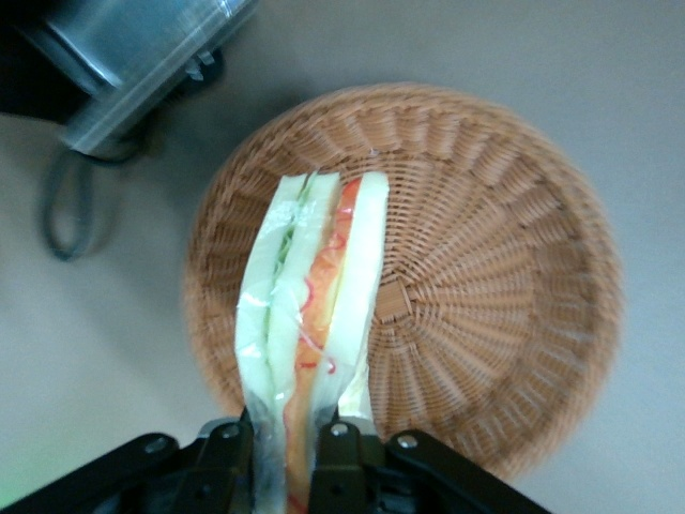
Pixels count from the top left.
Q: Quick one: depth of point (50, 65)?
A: ~271 millimetres
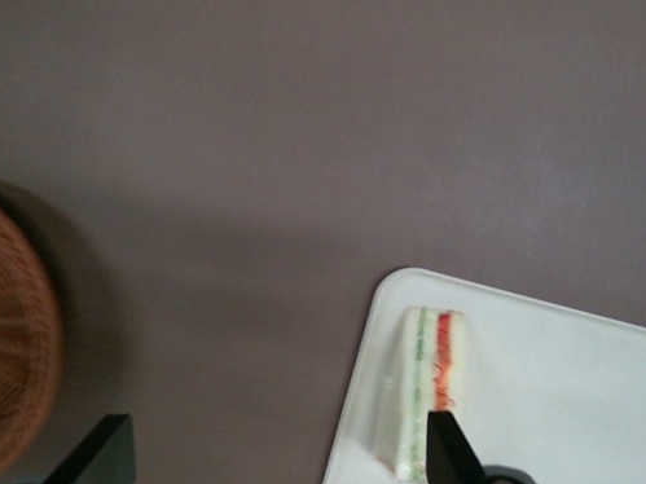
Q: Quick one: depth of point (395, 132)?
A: ~430 millimetres
